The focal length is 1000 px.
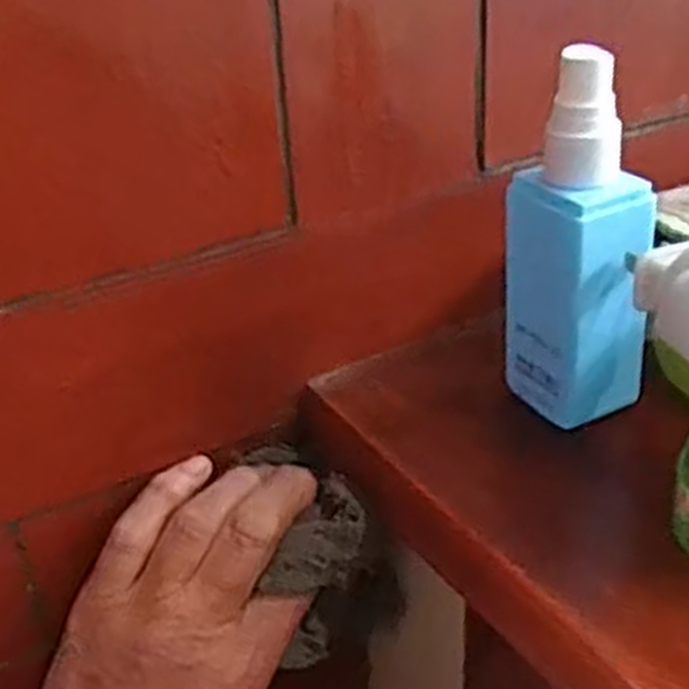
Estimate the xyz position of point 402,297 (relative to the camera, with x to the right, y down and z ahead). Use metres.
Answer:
(0.023, -0.018, 0.395)

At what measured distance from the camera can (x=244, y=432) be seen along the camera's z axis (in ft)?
1.25

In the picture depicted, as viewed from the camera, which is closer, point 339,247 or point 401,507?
point 401,507

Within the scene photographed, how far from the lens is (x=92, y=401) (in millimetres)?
343

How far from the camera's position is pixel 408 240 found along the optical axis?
38.4 centimetres

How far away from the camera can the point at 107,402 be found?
1.136 ft

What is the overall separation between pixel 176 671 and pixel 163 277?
137 mm

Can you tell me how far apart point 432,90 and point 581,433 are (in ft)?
0.44

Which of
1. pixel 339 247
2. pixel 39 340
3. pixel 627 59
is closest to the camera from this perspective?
pixel 39 340

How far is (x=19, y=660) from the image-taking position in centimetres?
37.0

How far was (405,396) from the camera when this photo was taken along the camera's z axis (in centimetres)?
37.5

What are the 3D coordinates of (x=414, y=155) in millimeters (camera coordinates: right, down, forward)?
(26, -69, 373)

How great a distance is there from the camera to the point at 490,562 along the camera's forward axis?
0.982 ft

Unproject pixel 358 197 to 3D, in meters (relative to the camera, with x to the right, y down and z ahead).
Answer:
(0.005, -0.054, 0.369)

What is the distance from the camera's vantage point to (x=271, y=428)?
1.275 ft

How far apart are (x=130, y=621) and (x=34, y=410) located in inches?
3.23

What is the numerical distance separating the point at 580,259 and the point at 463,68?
0.10 m

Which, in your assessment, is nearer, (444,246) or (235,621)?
(235,621)

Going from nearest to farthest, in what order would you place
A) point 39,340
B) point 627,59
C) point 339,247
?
point 39,340 → point 339,247 → point 627,59

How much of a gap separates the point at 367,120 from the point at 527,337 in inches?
3.76

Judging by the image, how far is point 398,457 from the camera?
1.136ft

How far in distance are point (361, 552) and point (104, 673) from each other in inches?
3.99
